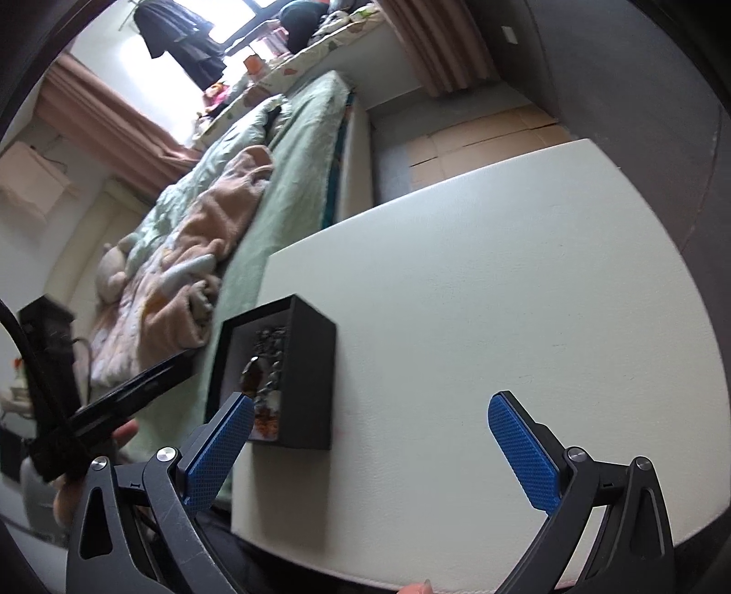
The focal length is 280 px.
From the viewpoint of this photo, pixel (365, 375) is 221 mm away.
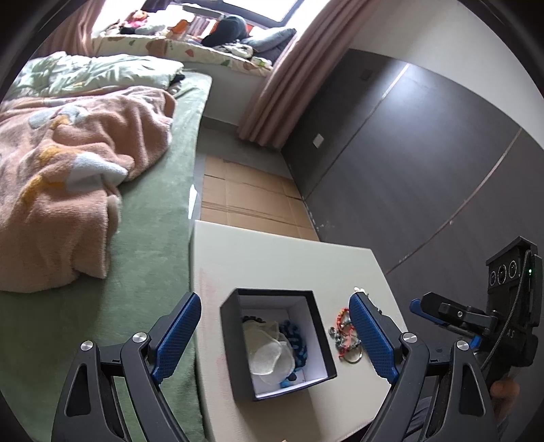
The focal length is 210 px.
From the viewpoint of this photo, pixel (326, 114) is 1314 mm away.
